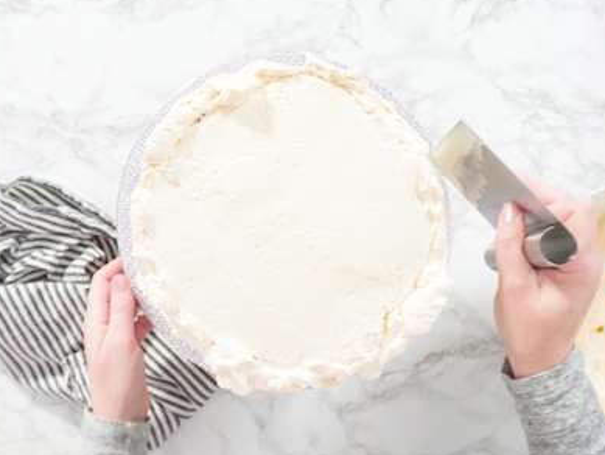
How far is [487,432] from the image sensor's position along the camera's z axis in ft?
3.05

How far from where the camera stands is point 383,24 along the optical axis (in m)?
0.91

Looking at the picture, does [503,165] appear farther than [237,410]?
No

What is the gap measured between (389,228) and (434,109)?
0.88 ft

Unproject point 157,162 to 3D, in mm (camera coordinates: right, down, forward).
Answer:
(-126, -56, 681)

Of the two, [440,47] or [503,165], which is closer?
[503,165]

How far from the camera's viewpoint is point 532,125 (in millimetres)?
922

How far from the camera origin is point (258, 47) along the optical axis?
91cm

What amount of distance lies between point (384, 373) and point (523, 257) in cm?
29

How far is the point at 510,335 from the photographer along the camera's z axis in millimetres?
722

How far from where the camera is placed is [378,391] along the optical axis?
2.98ft

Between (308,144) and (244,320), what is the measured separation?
16cm

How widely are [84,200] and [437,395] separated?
0.46 m

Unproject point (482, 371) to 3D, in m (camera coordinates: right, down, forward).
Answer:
(0.21, 0.17, 0.92)

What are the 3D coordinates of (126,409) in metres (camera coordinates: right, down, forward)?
(-0.17, 0.17, 0.74)

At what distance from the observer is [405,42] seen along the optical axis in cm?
91

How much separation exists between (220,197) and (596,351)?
1.58ft

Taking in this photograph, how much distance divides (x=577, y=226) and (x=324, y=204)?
22 cm

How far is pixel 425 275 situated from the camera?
2.31ft

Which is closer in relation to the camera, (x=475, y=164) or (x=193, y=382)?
(x=475, y=164)

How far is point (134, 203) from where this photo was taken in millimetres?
683
